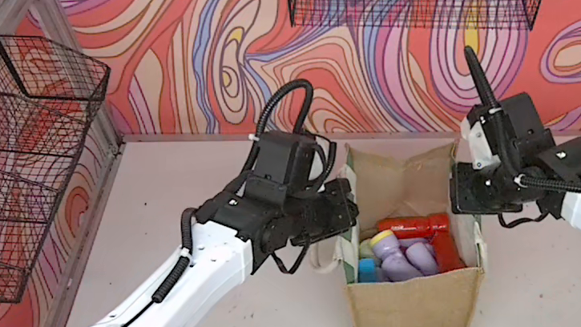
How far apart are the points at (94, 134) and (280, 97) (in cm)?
73.1
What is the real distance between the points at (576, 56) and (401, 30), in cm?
34.0
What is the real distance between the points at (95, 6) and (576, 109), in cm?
94.4
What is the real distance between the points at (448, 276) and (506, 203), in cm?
11.5
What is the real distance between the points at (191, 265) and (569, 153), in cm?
39.7
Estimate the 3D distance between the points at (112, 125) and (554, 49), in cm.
89.9
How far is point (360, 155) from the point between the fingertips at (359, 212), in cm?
9.7
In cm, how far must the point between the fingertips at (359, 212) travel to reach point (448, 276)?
17.5
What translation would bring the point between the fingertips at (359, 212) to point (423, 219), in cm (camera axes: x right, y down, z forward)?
10.7, 1.6, 15.9
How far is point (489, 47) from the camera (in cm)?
111.2
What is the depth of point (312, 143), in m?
0.666
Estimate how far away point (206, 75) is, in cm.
114.6
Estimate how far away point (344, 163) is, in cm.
86.2
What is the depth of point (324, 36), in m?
1.087
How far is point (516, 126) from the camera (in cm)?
66.3
